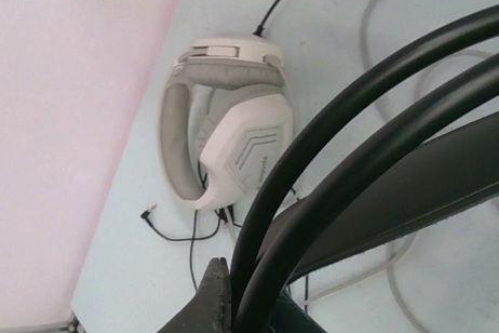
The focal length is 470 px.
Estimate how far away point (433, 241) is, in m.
0.388
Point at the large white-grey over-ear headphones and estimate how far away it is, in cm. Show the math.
Pixel: (232, 64)
Endpoints: (222, 37), (228, 204)
Apparent size = sqrt((228 - 222)^2 + (204 - 37)^2) = 167 px
Real size: about 16.4 cm
Depth = focal length * real size / apparent size = 470 * 16.4 / 167 = 46.2 cm
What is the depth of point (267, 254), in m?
0.093
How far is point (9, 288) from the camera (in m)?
0.704
